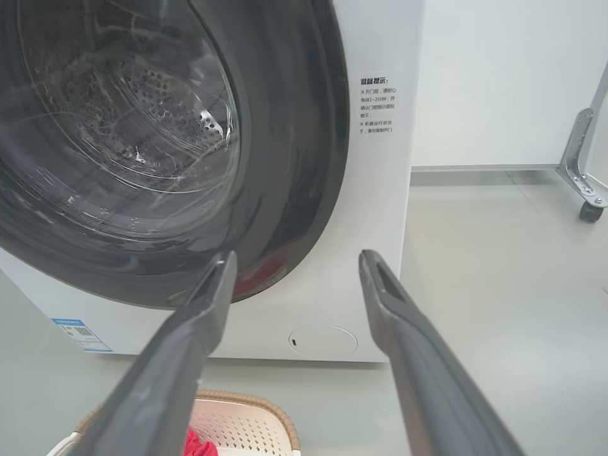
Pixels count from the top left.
In the comparison between pixel (103, 274) and pixel (465, 169), the closer to the camera is pixel (103, 274).
Behind pixel (159, 85), at a greater camera distance, sits pixel (42, 411), by 23.4cm.
Of the pair pixel (111, 221) and pixel (449, 92), the one farther out is pixel (449, 92).
In camera coordinates, pixel (341, 314) has a depth of 42.7cm.
As the crow flies, pixel (103, 274) to pixel (449, 92) is 83.3cm.
